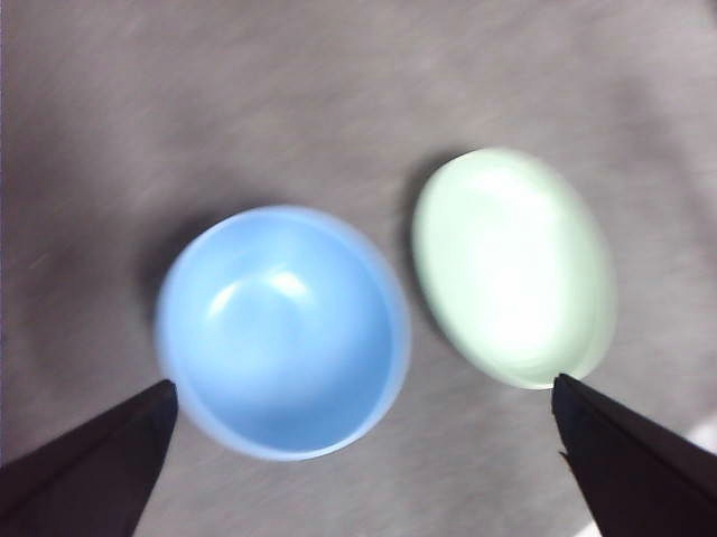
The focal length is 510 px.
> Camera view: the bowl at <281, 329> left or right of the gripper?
left
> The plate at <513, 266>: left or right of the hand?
right
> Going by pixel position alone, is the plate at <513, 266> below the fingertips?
no
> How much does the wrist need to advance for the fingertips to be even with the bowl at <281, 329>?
approx. 7.3 in
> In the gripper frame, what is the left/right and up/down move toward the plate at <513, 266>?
5.0 in to the right, then 3.2 in down
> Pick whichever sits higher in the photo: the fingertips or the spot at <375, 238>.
the spot at <375, 238>
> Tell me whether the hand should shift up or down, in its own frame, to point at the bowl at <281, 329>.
down
